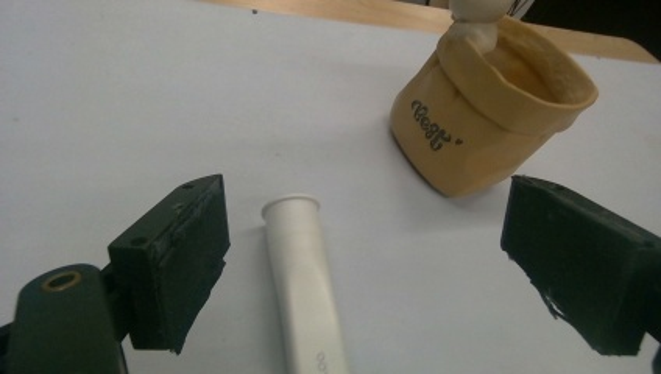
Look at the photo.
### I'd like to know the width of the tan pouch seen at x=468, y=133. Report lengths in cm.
It measures about 9.9 centimetres.

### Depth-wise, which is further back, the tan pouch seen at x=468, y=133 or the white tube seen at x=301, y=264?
The more distant is the tan pouch.

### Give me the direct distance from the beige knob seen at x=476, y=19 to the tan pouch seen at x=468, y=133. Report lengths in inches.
roughly 2.0 inches

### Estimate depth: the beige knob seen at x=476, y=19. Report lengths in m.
Roughly 0.153 metres from the viewpoint.

